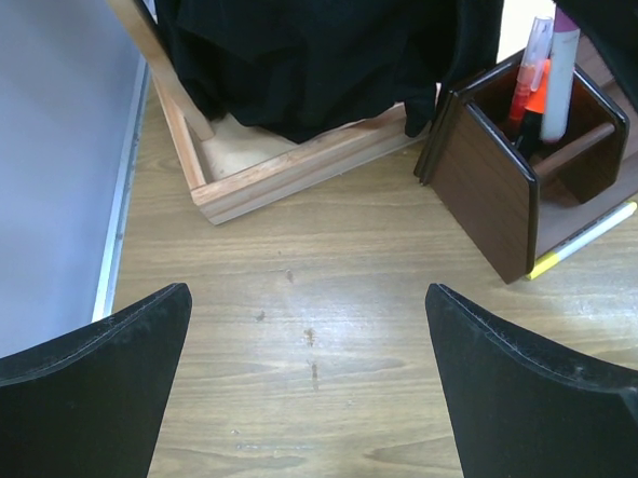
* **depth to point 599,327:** 35.7 centimetres.
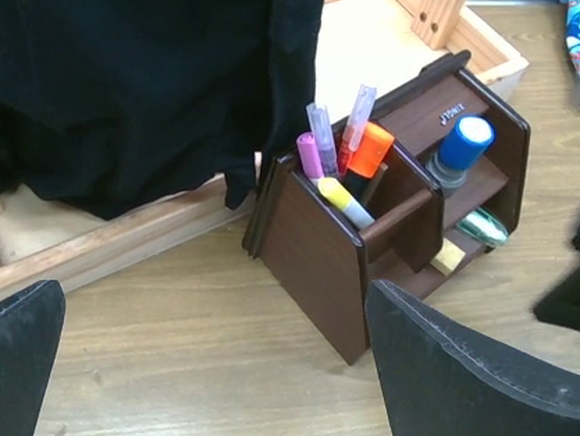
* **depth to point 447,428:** 9.8 centimetres.
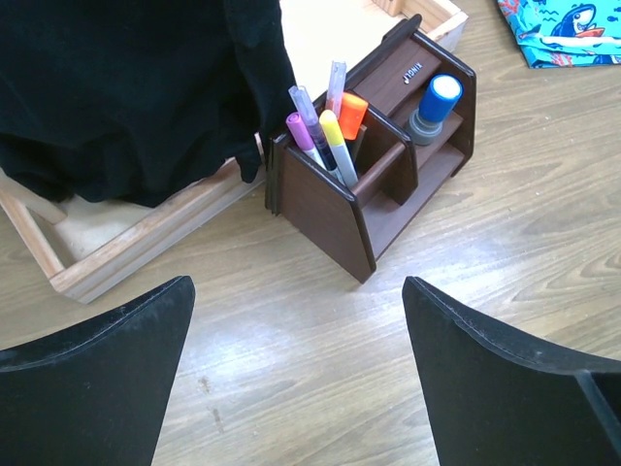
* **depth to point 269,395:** 35.9 centimetres.
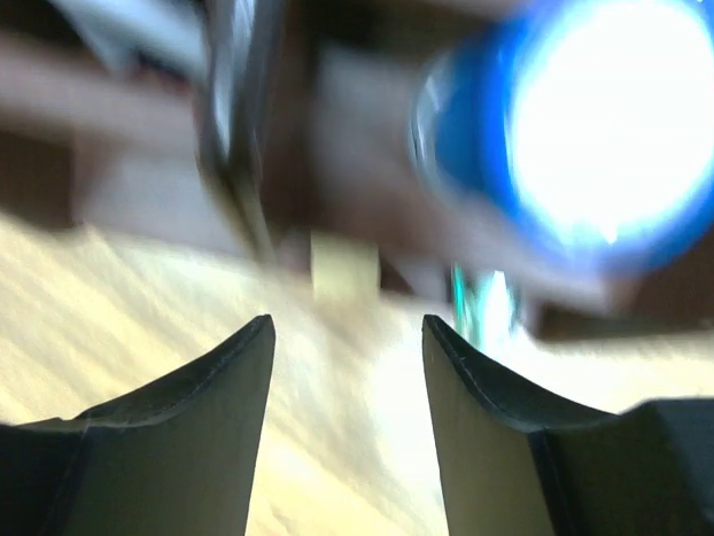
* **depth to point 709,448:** 3.1 centimetres.
